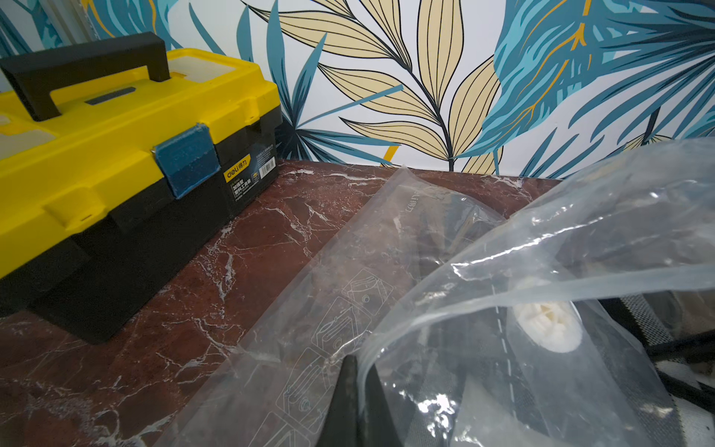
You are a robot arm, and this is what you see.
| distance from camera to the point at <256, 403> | 24.2 centimetres |
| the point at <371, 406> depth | 6.9 centimetres |
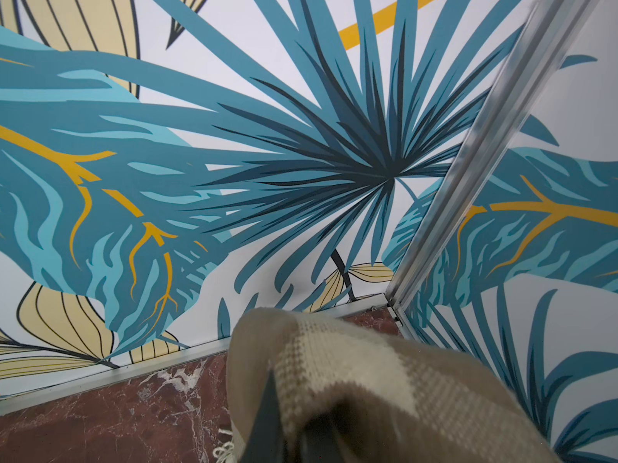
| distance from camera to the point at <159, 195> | 25.2 centimetres |
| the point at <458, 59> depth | 27.6 centimetres |
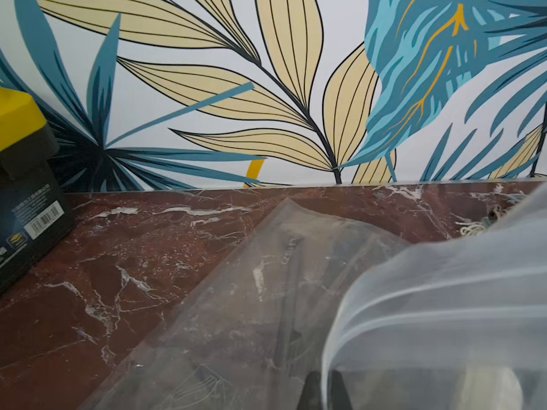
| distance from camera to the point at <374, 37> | 39.0 centimetres |
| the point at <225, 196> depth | 47.2 centimetres |
